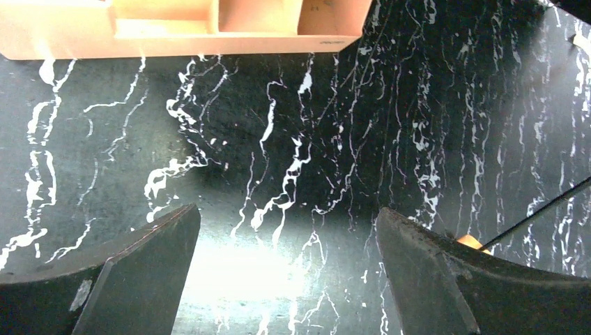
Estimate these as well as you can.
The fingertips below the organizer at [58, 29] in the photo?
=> Yes.
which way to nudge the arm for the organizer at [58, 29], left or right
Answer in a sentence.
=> To line up with the organizer at [58, 29], the gripper must shift left.
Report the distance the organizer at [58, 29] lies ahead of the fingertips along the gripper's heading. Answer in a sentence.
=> Ignoring sideways offset, the organizer at [58, 29] is ahead of the fingertips along the tool axis by 0.126 meters.
